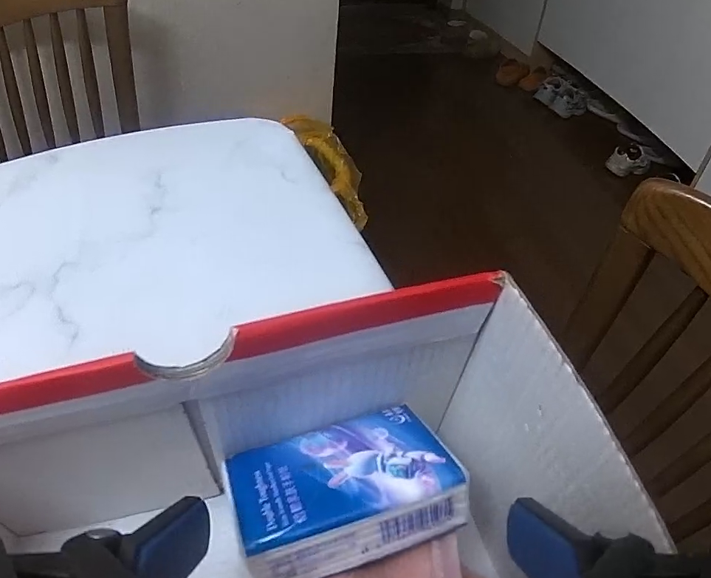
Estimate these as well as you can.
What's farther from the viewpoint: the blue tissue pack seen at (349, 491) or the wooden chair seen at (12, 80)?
The wooden chair
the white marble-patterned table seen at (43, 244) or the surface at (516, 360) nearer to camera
The surface at (516, 360)
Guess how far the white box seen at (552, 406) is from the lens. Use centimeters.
~15 centimetres
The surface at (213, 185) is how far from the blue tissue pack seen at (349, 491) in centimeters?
~25 centimetres
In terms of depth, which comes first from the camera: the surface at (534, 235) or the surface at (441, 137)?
The surface at (534, 235)
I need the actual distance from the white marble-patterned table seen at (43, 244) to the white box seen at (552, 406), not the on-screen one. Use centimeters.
~30 centimetres
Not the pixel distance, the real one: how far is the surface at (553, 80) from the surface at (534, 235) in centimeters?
~93 centimetres
